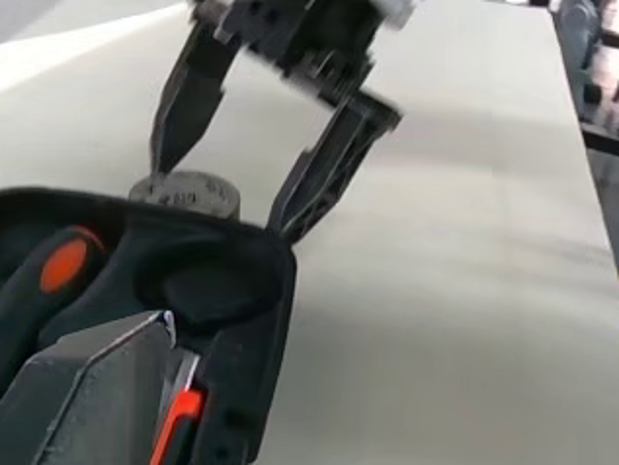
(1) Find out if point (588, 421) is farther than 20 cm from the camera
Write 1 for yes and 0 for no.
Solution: 1
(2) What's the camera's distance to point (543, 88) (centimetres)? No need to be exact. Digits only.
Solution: 51
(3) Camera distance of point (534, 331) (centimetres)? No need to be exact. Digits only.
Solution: 30
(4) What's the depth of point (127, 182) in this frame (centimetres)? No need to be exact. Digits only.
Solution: 35
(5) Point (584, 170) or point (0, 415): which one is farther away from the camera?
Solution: point (584, 170)
